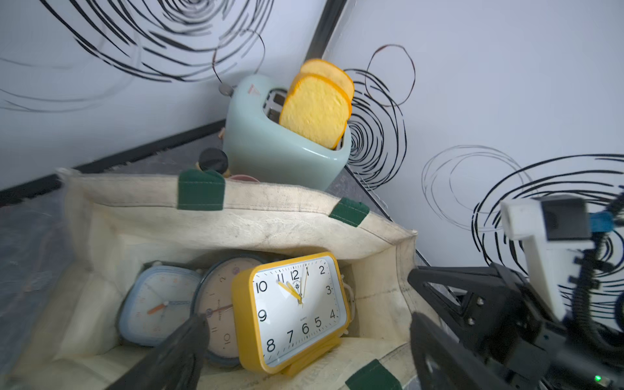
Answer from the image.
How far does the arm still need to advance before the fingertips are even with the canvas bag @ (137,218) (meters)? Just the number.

0.106

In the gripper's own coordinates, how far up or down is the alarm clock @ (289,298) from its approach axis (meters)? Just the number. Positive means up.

-0.126

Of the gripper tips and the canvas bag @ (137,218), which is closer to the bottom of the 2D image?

the gripper tips

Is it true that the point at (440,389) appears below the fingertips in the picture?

yes

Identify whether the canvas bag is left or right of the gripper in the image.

left

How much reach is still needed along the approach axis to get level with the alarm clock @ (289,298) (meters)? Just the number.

0.116

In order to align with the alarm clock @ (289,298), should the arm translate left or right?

left

